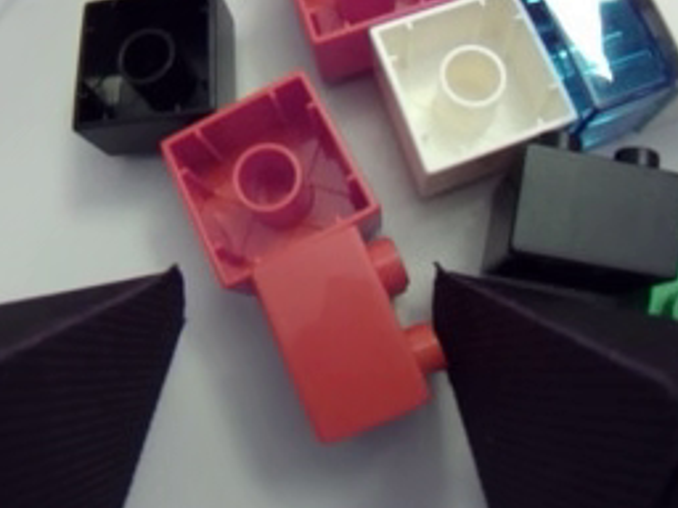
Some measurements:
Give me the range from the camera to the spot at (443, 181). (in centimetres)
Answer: Roughly 11.5 centimetres
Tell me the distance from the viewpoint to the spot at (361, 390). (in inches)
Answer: Roughly 3.8 inches
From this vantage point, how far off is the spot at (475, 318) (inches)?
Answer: Roughly 3.6 inches
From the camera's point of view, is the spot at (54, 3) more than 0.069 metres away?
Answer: Yes
